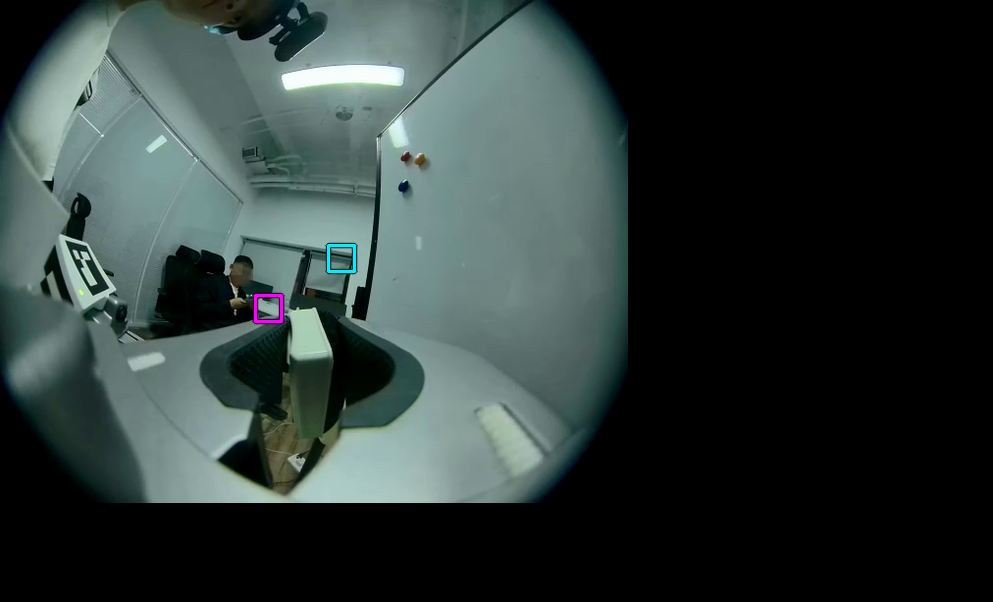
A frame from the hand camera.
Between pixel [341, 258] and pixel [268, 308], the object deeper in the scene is pixel [341, 258].
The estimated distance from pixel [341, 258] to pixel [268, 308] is 4.6 ft.
